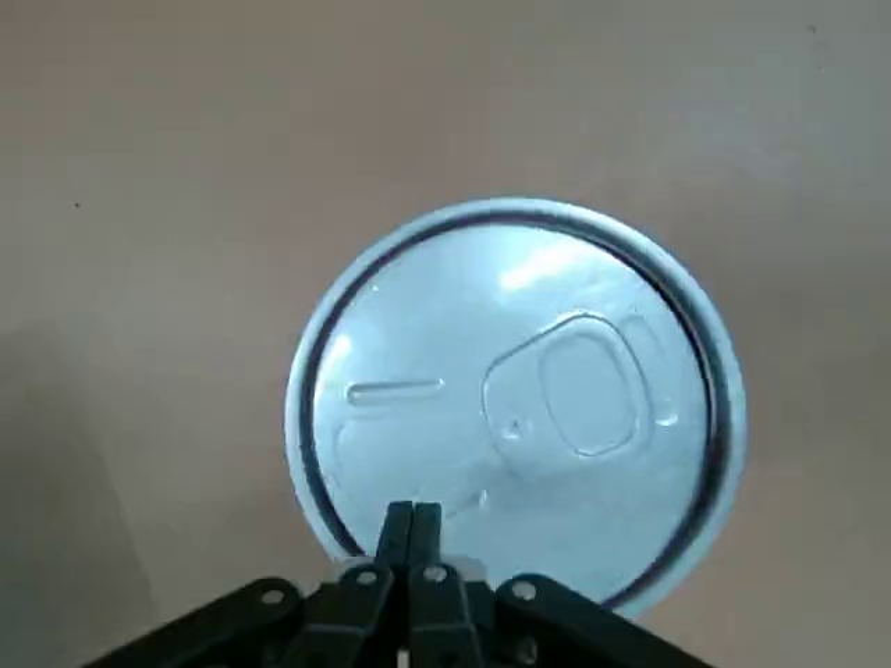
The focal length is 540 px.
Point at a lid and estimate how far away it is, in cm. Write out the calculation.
Pixel: (515, 365)
Edges: (298, 351), (744, 437)
Size in the image = √((744 − 298)² + (437 − 351)²) = 454 px
Actual size ≈ 16.0 cm
Depth = focal length × actual size ÷ size in the image = 540 × 16.0 ÷ 454 = 19.0 cm
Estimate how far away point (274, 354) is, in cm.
40.7
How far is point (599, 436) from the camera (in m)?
0.19
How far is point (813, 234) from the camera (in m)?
0.38
